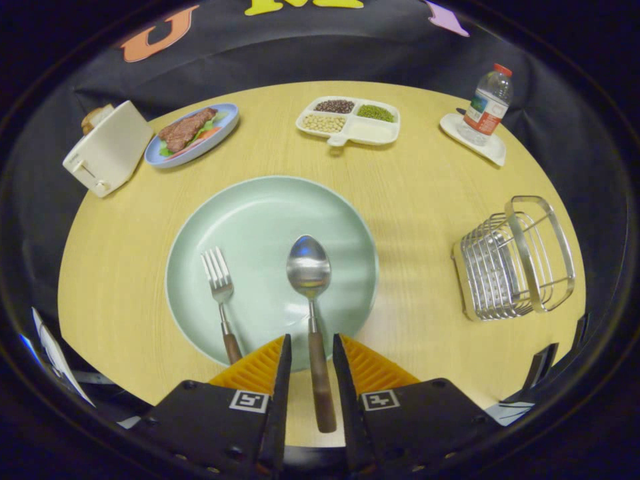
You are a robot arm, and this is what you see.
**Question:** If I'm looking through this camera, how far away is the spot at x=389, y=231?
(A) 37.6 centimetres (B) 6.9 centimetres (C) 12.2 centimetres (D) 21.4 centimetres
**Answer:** (D) 21.4 centimetres

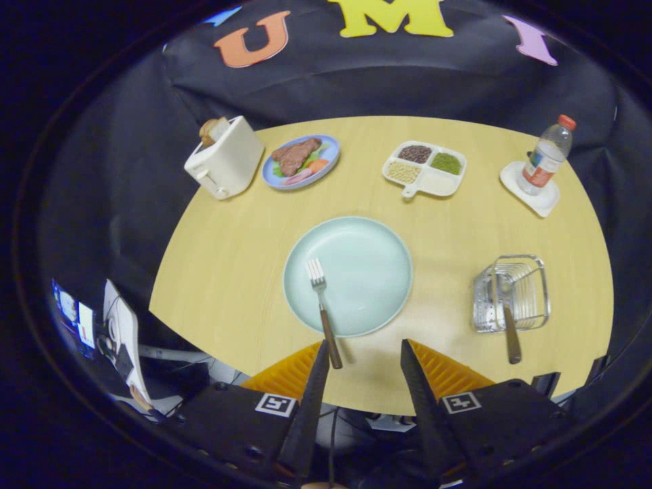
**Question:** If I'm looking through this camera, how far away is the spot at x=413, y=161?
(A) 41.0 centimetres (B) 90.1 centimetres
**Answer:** (A) 41.0 centimetres

